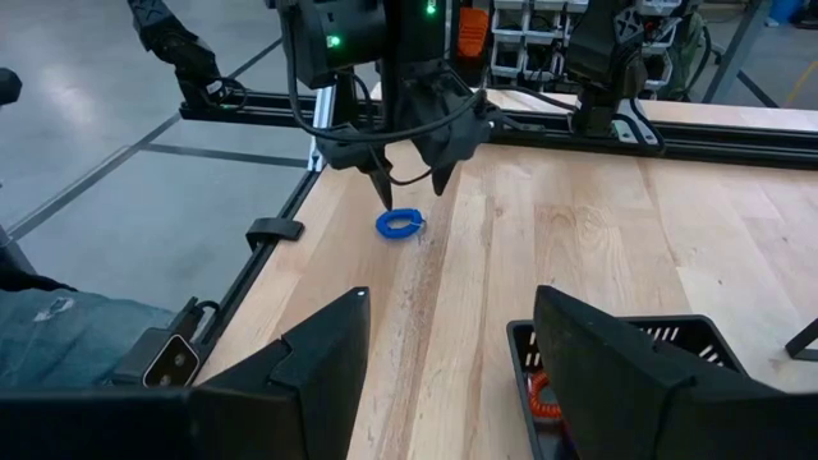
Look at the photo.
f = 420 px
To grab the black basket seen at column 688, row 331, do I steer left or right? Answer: Right
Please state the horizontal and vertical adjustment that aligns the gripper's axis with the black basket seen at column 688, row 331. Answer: Right 0.200 m and down 0.125 m
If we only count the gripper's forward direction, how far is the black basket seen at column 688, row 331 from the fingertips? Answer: Roughly 0.170 m
